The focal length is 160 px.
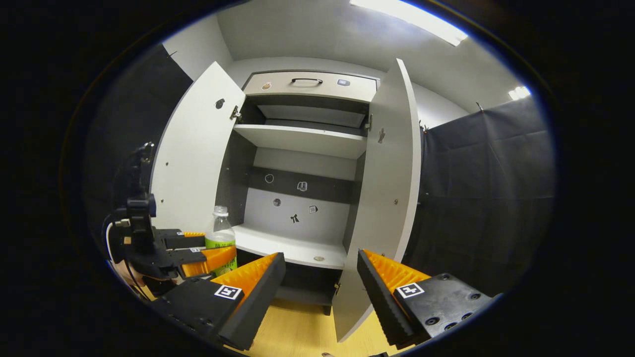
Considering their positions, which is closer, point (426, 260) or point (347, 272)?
point (347, 272)

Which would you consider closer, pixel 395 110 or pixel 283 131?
pixel 395 110

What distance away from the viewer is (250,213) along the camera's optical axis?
694mm

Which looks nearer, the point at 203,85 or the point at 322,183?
the point at 203,85

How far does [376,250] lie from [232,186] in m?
0.566

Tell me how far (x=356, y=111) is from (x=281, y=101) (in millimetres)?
311

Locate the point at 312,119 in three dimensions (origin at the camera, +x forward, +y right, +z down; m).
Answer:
(0.719, -0.026, -0.347)

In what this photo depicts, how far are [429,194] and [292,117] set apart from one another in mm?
1085

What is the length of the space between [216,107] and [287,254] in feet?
1.913

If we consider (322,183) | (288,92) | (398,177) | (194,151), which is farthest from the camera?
(322,183)

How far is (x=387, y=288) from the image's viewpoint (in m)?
0.073

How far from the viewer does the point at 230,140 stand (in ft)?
1.637

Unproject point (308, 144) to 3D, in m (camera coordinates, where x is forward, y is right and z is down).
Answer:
(0.606, -0.037, -0.169)

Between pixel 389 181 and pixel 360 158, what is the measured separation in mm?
381

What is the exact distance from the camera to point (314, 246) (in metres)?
0.584

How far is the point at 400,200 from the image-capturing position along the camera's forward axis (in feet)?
0.695

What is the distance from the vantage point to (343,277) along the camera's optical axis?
42.1 cm

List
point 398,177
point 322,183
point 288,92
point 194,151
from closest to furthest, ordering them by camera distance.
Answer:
point 398,177, point 194,151, point 288,92, point 322,183

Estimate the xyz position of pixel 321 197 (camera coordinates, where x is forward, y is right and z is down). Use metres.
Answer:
(0.690, 0.013, 0.076)

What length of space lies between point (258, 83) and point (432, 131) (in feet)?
4.422

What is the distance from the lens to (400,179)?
224 millimetres

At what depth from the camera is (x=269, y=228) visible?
26.93 inches

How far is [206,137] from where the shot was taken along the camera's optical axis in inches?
14.39
